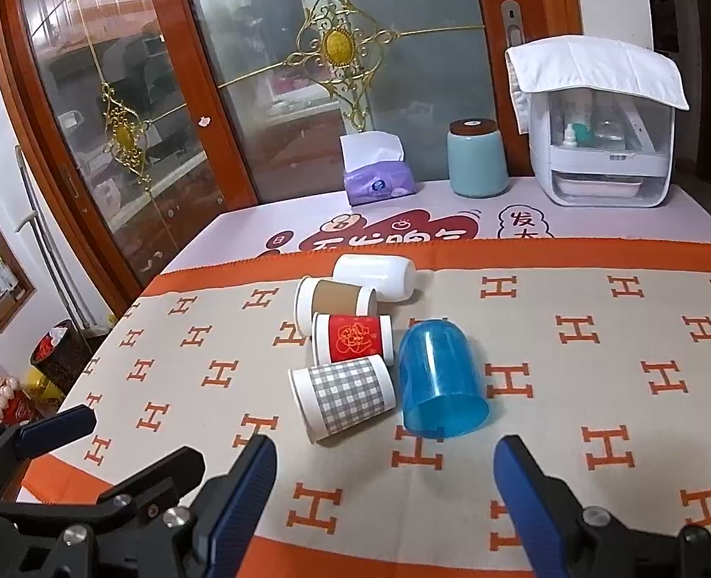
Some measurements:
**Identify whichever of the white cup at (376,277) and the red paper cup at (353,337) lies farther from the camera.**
The white cup

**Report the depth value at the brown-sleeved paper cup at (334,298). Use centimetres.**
42.4 centimetres

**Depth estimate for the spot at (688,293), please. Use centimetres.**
35.7 centimetres

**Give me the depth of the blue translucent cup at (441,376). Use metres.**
0.298 metres

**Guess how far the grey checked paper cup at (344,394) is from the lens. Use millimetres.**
316 millimetres

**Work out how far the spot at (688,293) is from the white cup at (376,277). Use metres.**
0.421 metres

